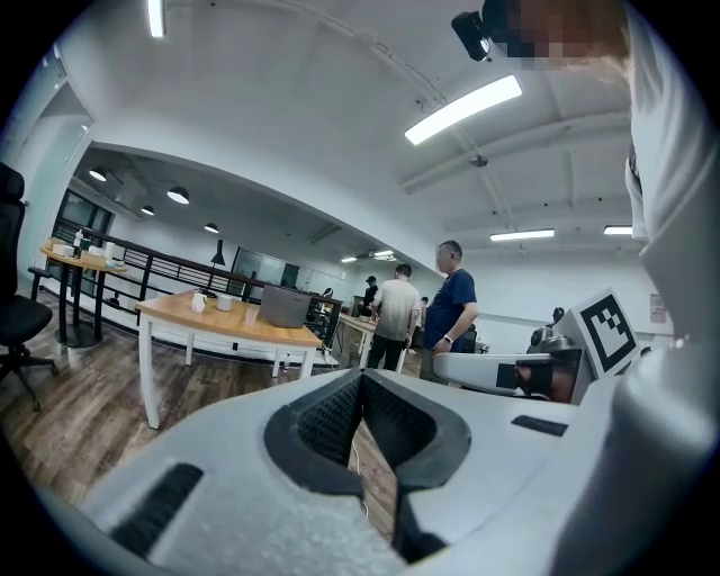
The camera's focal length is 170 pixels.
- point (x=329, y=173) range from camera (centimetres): 229.9
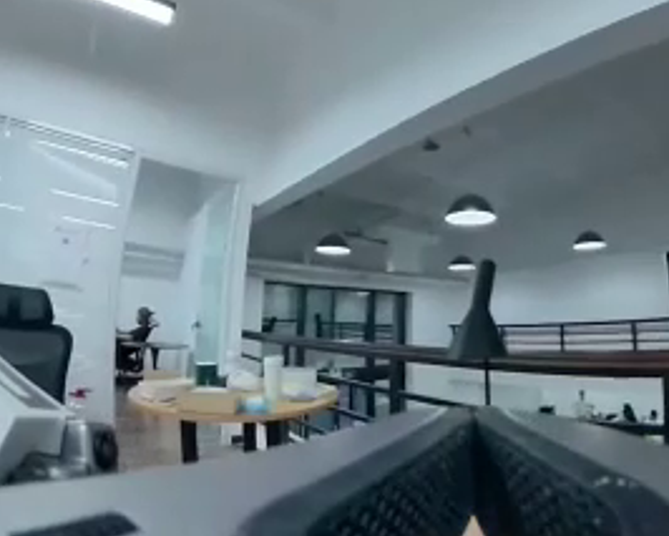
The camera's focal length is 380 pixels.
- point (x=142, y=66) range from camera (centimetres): 325.3
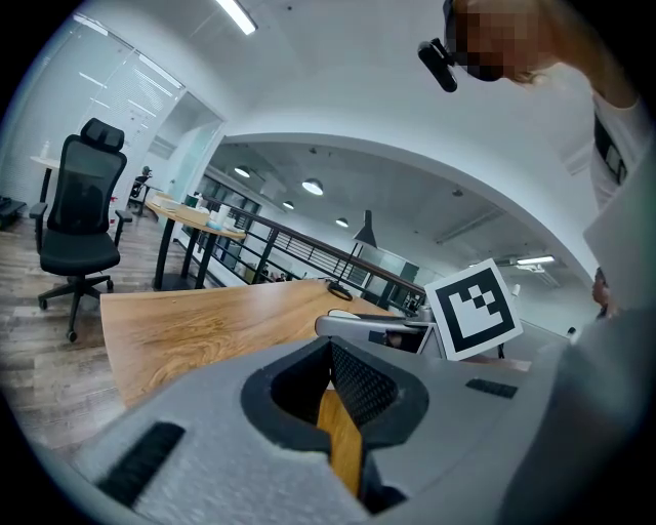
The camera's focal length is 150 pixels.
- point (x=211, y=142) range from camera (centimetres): 190.2
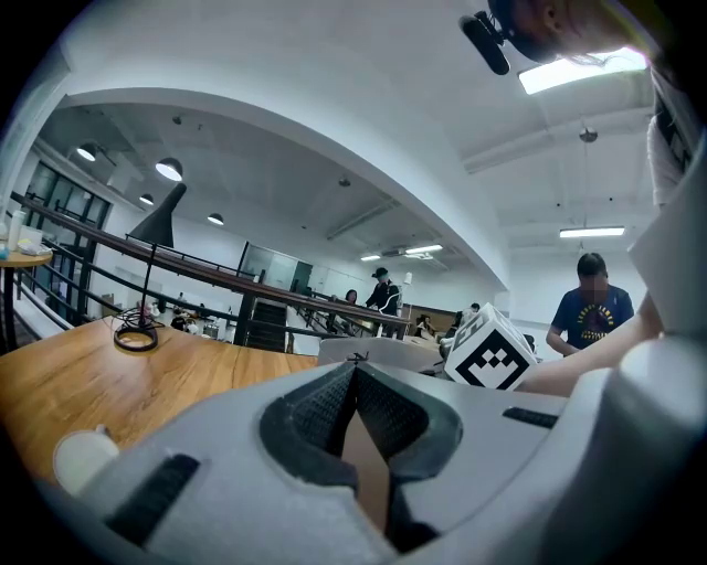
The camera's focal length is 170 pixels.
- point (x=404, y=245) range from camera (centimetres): 537.5
